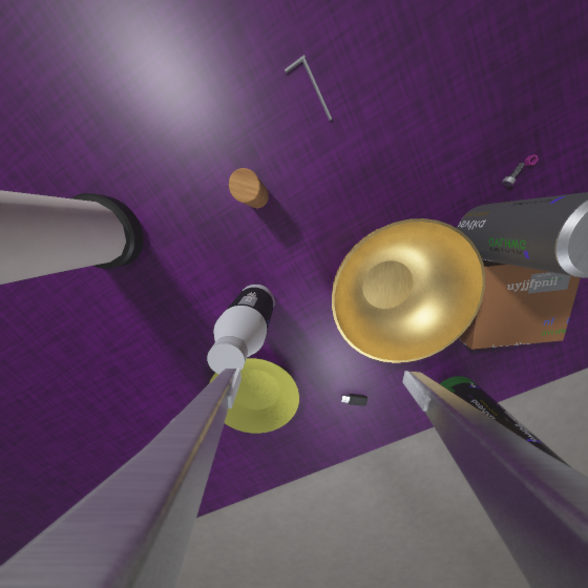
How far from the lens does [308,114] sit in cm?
24.4

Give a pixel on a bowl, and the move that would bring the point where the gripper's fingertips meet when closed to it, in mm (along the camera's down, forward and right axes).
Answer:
(407, 290), offset (-44, 196, 144)

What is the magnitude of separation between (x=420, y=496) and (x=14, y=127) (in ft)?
7.369

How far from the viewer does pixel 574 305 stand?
0.308 meters

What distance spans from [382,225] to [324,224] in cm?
7.4

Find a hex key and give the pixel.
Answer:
[313,82]

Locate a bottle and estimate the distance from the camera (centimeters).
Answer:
(242,329), 19.4 centimeters

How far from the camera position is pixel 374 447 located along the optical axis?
1.286 feet

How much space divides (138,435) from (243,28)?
596mm

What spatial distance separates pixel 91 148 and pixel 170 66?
0.131 metres

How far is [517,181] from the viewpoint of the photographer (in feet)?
0.859

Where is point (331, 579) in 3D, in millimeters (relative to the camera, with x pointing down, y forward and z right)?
(2266, 1726, 296)

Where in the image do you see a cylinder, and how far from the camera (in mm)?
[248, 188], 206 mm

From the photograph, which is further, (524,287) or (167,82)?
(524,287)

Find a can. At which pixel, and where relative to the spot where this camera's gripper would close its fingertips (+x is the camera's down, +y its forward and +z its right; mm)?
[532,233], offset (-90, 83, 191)

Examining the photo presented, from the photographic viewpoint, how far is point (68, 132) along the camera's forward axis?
252mm

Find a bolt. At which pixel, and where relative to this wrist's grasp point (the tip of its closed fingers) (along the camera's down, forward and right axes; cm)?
[511,179], offset (-17.2, 14.8, 23.9)

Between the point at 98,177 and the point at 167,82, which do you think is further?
the point at 98,177

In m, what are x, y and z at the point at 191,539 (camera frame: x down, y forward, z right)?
(1.797, 1.591, -0.751)

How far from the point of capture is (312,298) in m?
0.309

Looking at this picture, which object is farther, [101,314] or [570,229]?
[101,314]

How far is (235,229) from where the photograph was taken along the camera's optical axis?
11.10 inches

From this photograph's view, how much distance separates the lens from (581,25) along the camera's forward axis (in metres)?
0.220
